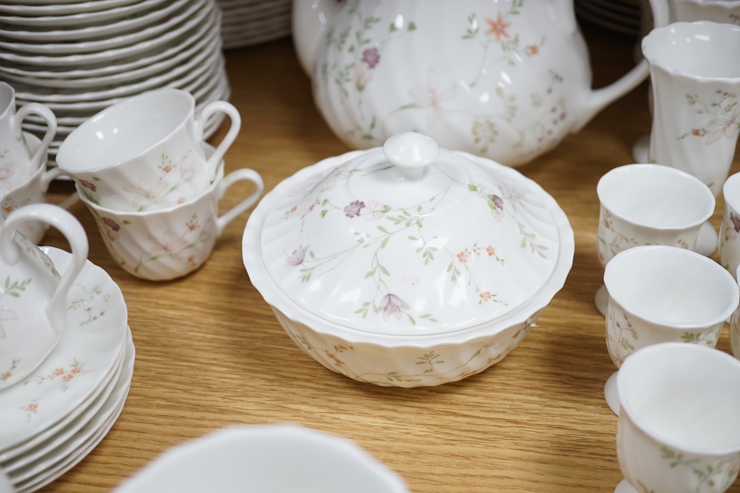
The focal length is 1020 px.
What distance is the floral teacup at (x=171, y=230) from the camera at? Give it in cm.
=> 60.3
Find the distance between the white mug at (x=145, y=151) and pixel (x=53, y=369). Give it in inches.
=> 5.2
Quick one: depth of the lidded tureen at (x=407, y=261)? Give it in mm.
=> 527
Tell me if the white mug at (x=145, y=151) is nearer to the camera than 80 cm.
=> Yes
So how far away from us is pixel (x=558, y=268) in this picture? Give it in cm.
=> 55.0
